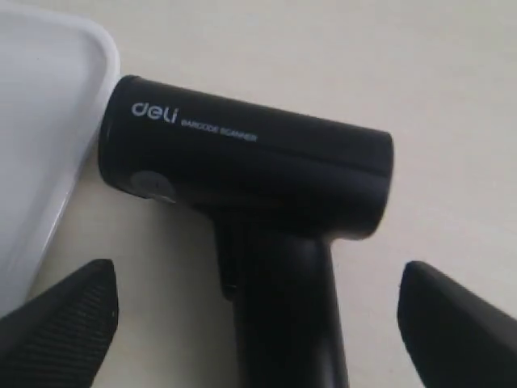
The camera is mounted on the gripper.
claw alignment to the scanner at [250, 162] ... left 0.2 centimetres; up 3.1 centimetres
